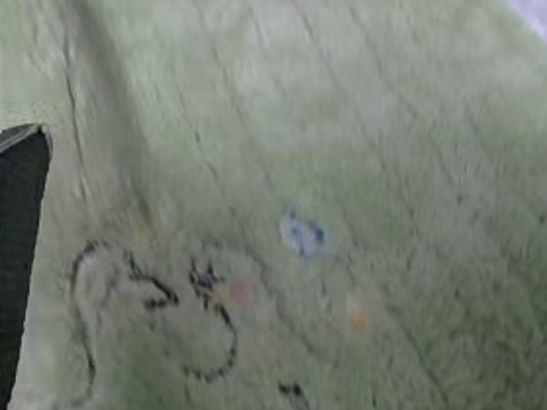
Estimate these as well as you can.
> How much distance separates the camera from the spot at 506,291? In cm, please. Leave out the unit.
15.4
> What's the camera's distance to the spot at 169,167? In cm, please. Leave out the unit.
16.7
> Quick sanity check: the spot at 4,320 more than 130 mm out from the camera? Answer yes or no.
No.
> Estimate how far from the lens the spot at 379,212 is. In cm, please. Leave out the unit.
16.3
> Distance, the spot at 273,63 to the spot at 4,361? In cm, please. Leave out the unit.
11.6
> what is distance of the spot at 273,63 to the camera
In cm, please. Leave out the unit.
18.4
